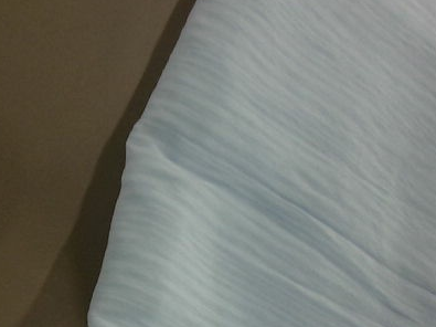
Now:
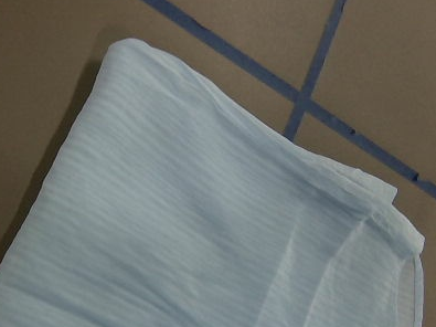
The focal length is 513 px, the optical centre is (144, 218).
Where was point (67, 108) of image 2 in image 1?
out of view
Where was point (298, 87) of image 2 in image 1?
out of view
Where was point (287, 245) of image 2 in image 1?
out of view
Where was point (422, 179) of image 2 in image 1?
out of view
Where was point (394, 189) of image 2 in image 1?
out of view
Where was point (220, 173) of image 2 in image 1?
out of view
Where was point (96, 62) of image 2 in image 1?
out of view
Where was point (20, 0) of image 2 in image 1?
out of view
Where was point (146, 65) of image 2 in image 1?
out of view
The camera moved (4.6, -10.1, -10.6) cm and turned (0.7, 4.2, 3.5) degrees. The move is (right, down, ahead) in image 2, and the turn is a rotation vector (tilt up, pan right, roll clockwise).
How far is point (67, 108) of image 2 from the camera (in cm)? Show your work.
In image 1: out of view, so can't triangulate
Depth ≈ 31.0 cm
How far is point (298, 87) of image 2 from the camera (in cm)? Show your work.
In image 1: out of view, so can't triangulate
Depth ≈ 36.9 cm
